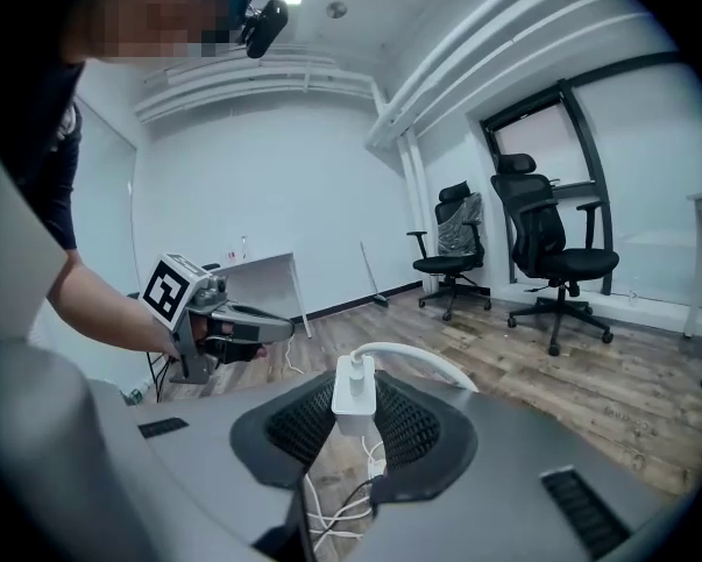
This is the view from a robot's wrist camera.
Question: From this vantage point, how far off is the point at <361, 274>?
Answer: about 223.4 centimeters

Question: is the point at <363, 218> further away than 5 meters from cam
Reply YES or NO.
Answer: NO

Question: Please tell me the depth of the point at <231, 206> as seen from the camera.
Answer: about 167.0 centimeters

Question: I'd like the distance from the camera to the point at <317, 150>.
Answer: about 190.8 centimeters

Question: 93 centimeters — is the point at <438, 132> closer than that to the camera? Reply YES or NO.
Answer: NO

